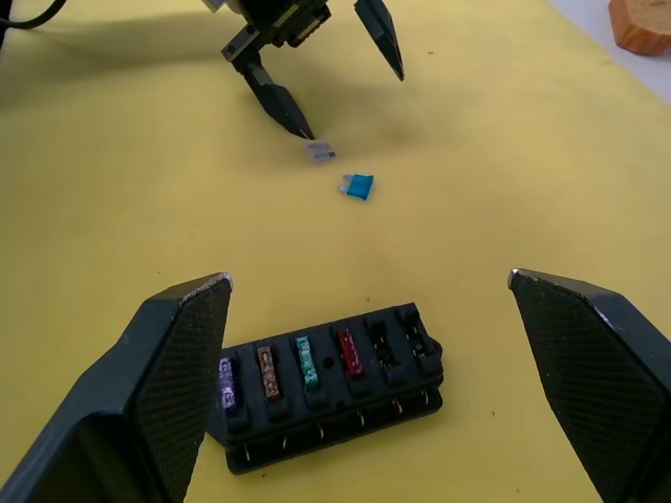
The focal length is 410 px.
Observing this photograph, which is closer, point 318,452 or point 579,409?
point 579,409

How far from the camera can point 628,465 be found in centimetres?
6.4

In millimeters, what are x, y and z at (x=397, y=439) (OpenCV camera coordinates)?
(26, 80, 170)

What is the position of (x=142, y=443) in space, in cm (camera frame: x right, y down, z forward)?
(-2.8, 2.8, 5.8)

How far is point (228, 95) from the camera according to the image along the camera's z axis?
287 millimetres

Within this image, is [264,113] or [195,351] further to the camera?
[264,113]

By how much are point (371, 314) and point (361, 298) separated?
29 mm

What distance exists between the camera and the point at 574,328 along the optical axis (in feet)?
0.254

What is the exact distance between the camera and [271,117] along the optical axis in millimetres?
277

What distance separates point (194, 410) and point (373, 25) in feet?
0.828

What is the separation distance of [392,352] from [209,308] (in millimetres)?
99

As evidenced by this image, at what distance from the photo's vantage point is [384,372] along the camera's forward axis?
0.530ft

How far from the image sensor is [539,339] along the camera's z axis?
0.302ft

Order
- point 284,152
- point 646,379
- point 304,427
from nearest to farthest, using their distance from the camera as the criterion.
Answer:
point 646,379 → point 304,427 → point 284,152

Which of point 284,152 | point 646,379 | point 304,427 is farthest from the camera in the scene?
point 284,152

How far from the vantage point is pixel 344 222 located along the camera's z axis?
0.760ft

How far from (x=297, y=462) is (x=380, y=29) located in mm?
243

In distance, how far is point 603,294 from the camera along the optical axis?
76 millimetres

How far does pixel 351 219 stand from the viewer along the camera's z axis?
233 millimetres

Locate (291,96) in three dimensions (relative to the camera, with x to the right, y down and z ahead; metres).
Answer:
(-0.029, -0.100, 0.273)

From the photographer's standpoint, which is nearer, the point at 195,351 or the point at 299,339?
the point at 195,351

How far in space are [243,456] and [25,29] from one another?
1.170 feet
